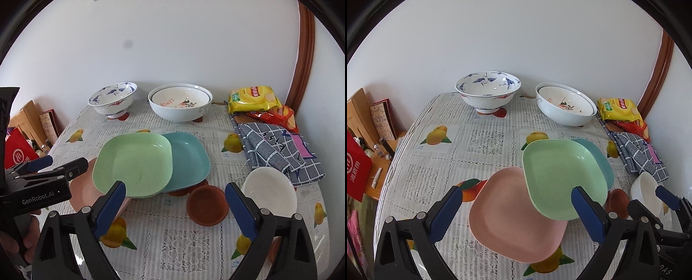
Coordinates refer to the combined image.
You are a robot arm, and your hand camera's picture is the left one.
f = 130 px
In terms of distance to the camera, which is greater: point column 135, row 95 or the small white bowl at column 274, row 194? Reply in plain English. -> Out of point column 135, row 95 and the small white bowl at column 274, row 194, the one further from the camera is point column 135, row 95.
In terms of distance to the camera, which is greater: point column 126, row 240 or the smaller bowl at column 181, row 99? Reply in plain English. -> Out of point column 126, row 240 and the smaller bowl at column 181, row 99, the one further from the camera is the smaller bowl at column 181, row 99.
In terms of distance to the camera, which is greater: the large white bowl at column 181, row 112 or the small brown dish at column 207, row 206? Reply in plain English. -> Out of the large white bowl at column 181, row 112 and the small brown dish at column 207, row 206, the one further from the camera is the large white bowl.
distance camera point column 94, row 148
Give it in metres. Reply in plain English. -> Measured from the camera, point column 94, row 148 is 0.321 metres away.
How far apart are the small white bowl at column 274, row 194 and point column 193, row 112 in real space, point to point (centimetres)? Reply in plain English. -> The small white bowl at column 274, row 194 and point column 193, row 112 sit about 27.1 centimetres from each other.
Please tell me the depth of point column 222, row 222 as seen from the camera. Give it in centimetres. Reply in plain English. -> Along the camera's viewing axis, point column 222, row 222 is 19.8 centimetres out.
